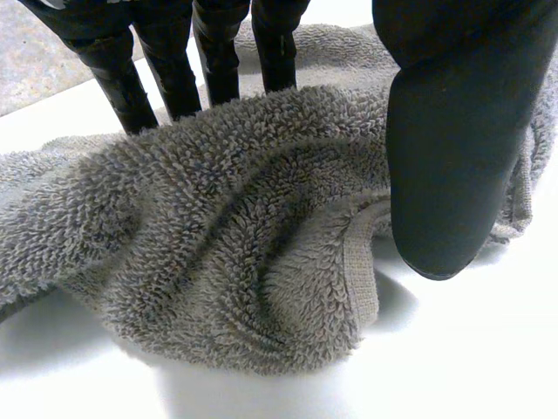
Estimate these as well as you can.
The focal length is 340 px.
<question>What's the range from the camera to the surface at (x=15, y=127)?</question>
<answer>~52.3cm</answer>
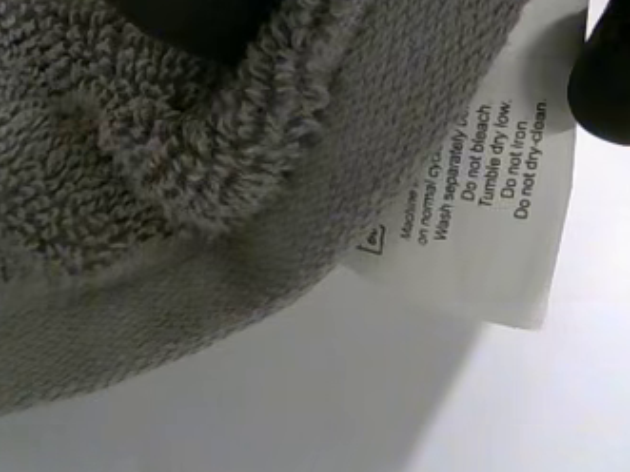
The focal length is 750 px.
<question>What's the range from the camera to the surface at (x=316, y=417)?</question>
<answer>~16.4cm</answer>
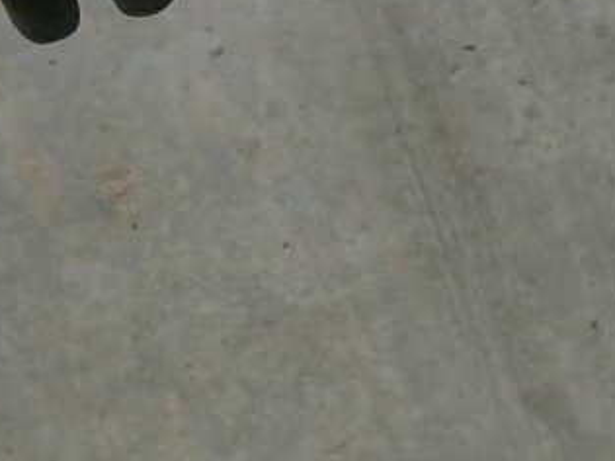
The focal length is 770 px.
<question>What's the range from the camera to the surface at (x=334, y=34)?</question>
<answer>~66.2cm</answer>
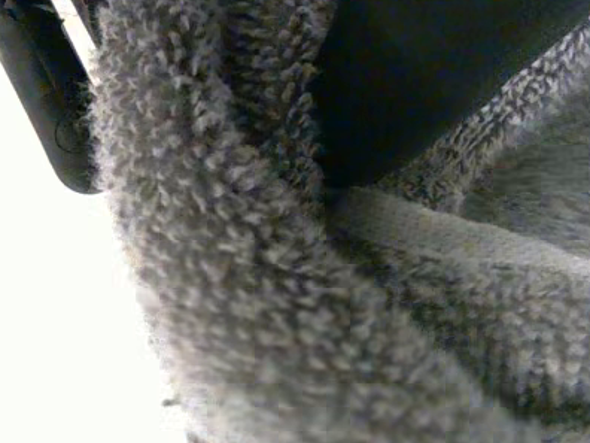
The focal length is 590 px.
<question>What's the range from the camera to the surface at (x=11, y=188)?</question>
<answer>~62.8cm</answer>
